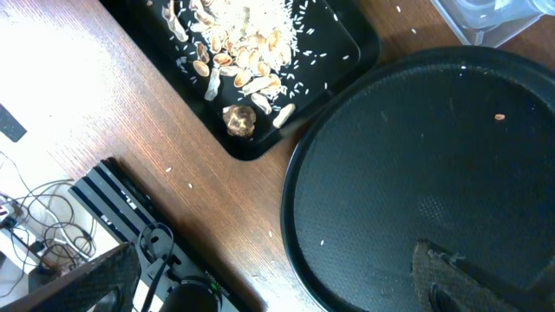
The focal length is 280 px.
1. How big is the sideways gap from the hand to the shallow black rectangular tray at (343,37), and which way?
right: 7.1 centimeters
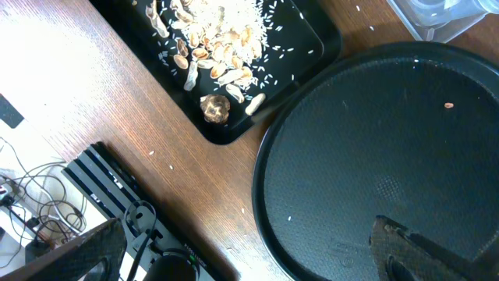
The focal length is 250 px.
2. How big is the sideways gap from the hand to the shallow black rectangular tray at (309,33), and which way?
right: 7.1 centimeters
